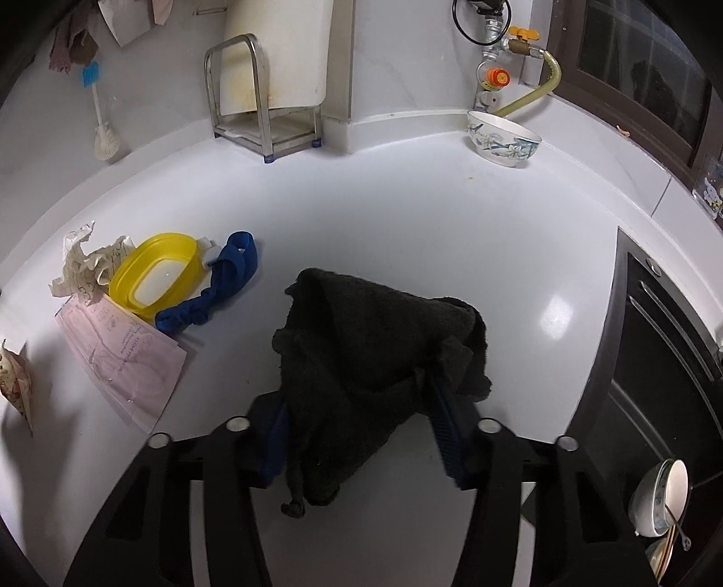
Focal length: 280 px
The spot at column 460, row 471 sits 6.3 cm from the camera.
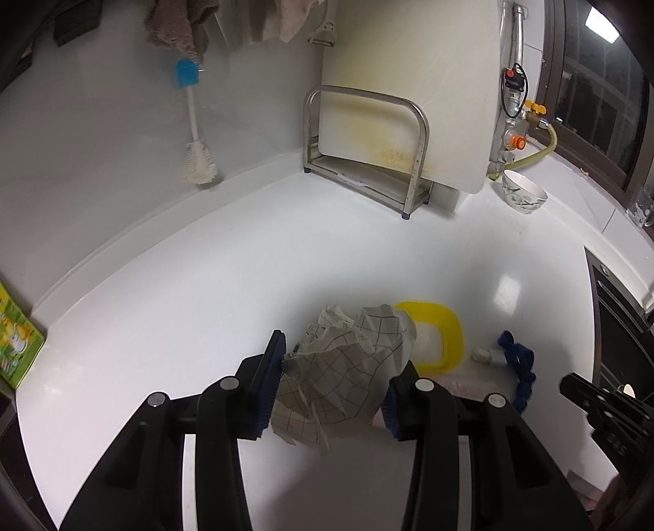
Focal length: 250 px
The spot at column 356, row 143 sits 34.1 cm from the camera.
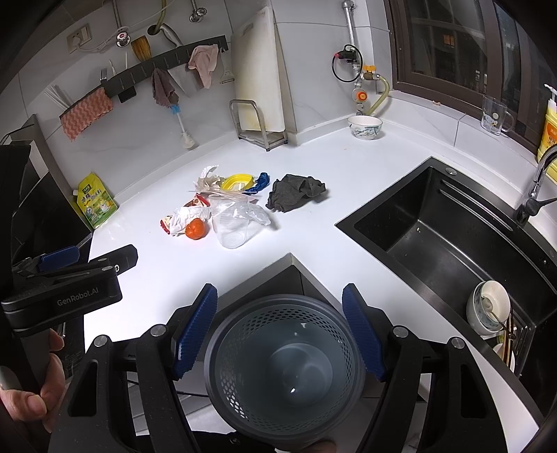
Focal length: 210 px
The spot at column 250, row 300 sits 38.1 cm from the camera.
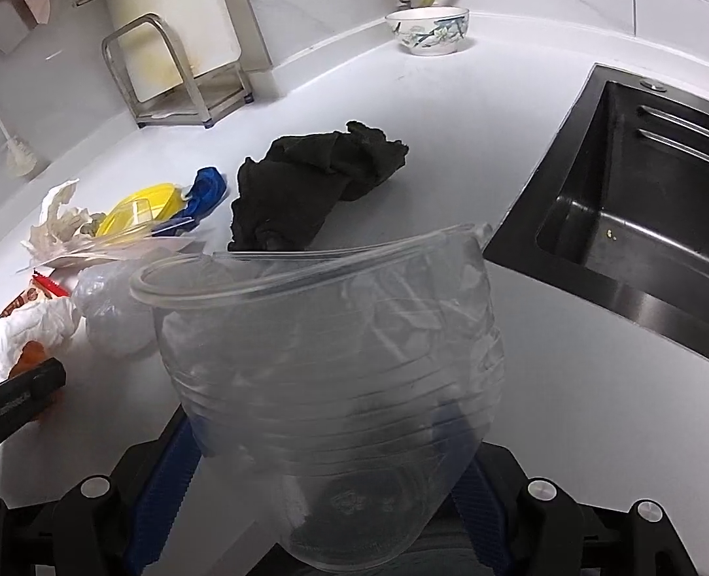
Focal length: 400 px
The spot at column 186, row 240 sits 26.4 cm from the camera.
